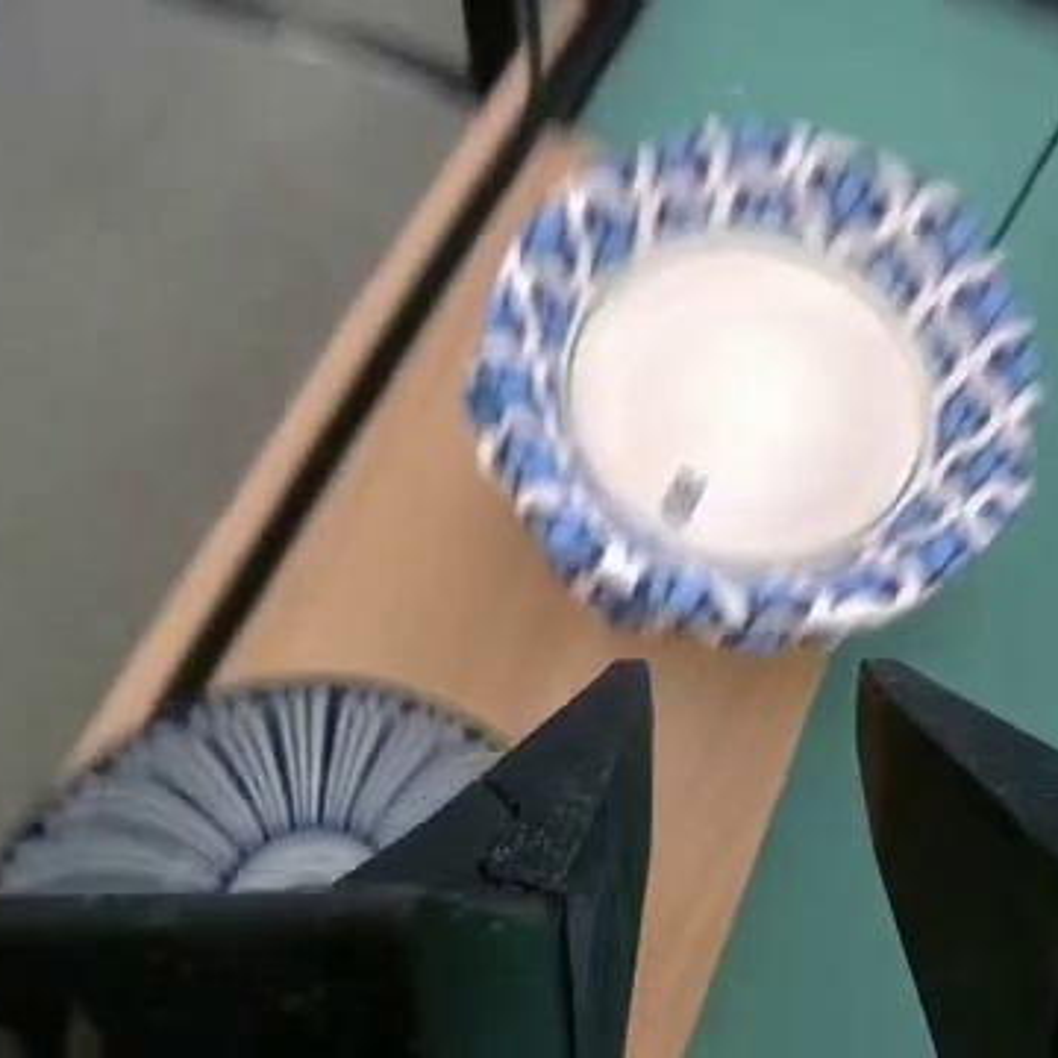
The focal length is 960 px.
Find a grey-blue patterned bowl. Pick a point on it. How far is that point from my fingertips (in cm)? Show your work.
Where the fingertips would meet: pixel (757, 705), depth ≈ 11.0 cm
Grey-blue patterned bowl: pixel (750, 307), depth ≈ 36.0 cm
Ahead = object depth − fingertip depth = 36.0 − 11.0 = 25.0 cm
Right of the fingertips ≈ 2.1 cm
Down from the fingertips ≈ -10.7 cm
Straight-line distance = √(ahead² + right² + down²) = √(25.0² + 2.1² + (-10.7)²) = 27.3 cm
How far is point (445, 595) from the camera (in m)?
0.358
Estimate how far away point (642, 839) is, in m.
0.089
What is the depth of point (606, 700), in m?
0.092
